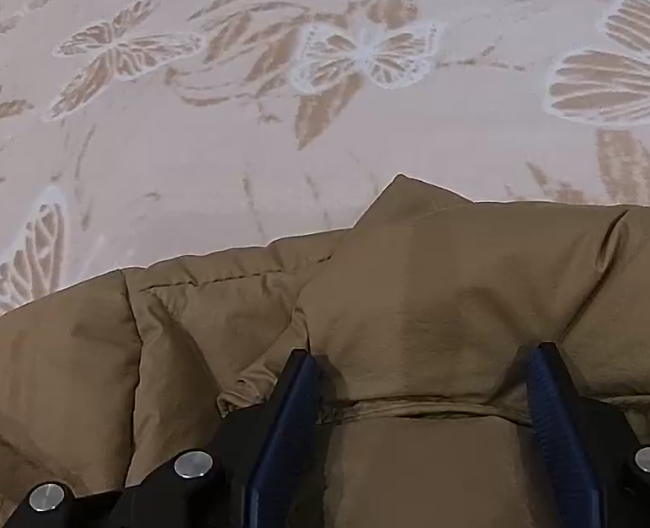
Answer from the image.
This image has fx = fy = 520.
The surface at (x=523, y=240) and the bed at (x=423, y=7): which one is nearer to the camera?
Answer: the surface at (x=523, y=240)
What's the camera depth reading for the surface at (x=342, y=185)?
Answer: about 6.8 inches
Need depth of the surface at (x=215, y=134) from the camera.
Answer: about 8.0 inches
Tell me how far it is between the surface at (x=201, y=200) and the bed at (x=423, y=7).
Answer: about 5.8 inches
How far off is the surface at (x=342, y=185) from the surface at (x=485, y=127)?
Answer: about 2.2 inches
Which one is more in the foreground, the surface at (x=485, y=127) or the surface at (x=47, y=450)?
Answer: the surface at (x=47, y=450)
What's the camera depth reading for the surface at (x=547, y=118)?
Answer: about 6.8 inches
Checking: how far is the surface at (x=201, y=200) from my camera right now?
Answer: about 7.2 inches
